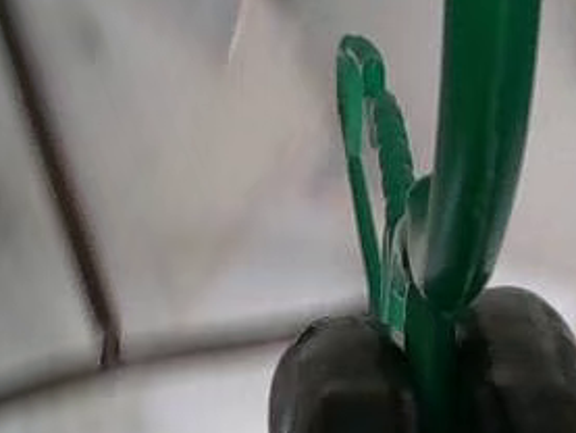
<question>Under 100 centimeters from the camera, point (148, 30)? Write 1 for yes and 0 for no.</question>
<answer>1</answer>
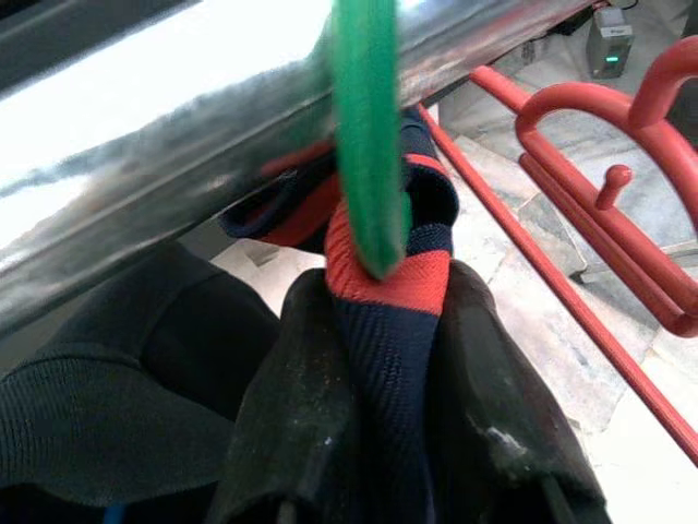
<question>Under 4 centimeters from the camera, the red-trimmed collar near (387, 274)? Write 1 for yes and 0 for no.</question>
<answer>0</answer>
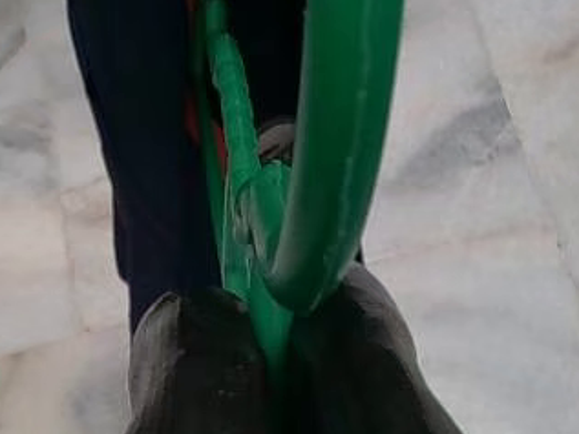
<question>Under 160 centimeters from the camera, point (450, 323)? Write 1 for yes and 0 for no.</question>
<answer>1</answer>
